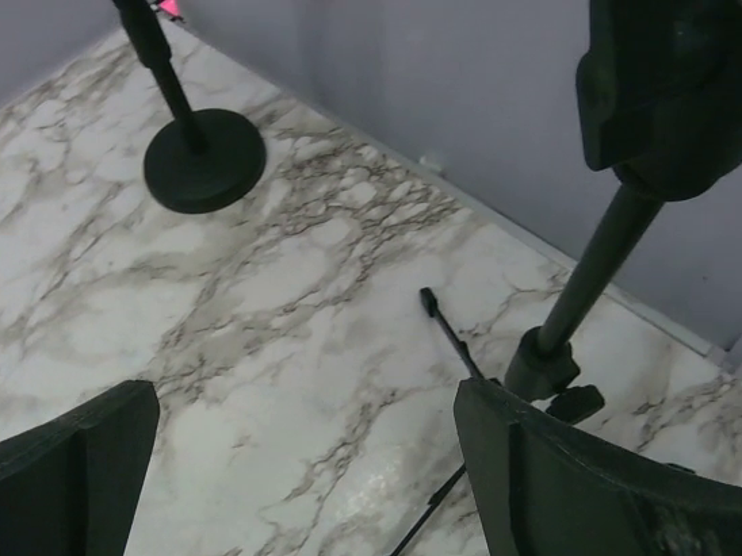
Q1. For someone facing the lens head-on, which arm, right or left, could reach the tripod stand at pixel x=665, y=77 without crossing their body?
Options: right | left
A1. left

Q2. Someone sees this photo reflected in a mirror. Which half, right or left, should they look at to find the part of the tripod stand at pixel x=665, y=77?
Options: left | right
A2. left

